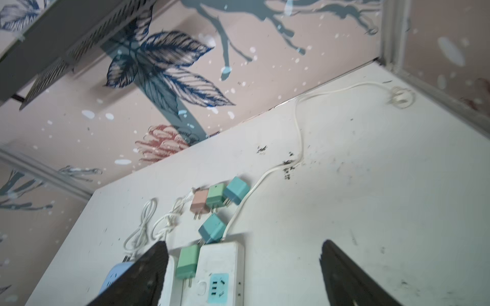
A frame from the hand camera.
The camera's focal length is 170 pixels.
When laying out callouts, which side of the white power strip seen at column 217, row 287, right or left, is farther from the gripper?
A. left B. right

A. left

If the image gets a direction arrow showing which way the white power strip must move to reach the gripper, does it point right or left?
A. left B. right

B. right

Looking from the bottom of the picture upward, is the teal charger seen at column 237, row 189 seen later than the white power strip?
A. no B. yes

B. yes

